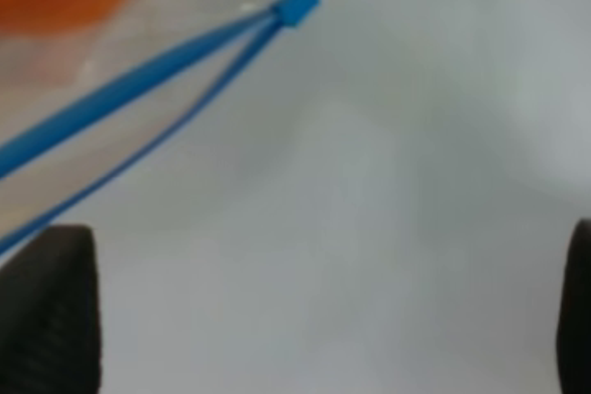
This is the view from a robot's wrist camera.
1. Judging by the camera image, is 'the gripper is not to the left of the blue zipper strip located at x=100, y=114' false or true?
true
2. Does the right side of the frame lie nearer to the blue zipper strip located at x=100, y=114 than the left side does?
no
